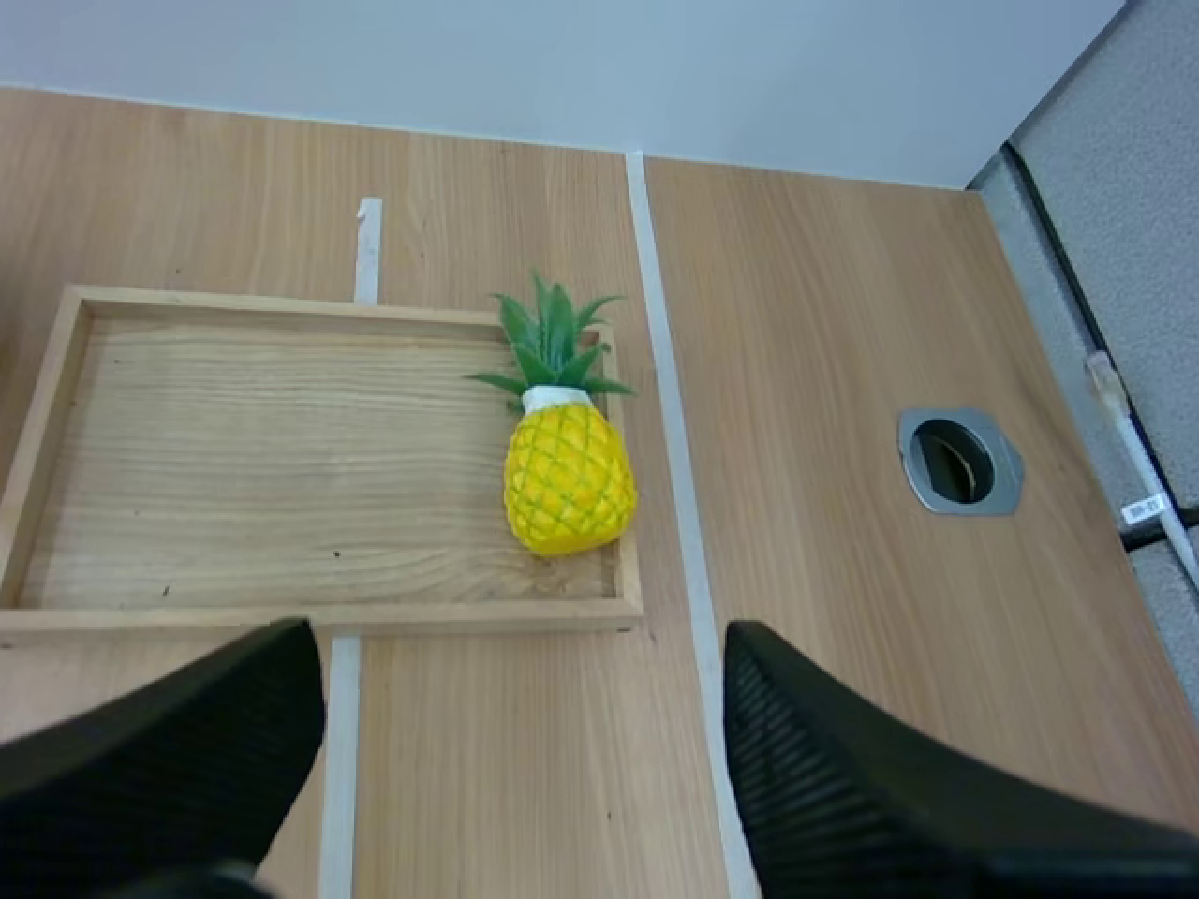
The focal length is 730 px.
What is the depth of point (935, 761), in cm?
7.0
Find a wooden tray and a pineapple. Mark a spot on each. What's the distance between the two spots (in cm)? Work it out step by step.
Wooden tray: at (235, 459), depth ≈ 33.0 cm
Pineapple: at (568, 472), depth ≈ 30.0 cm
Offset across the image ≈ 15.4 cm
Depth offset = 33.0 − 30.0 = 3.0 cm
Straight-line distance = √(offset across the image² + depth offset²) = √(15.4² + 3.0²) = 15.7 cm
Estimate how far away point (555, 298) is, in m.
0.325
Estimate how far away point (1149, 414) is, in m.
0.431
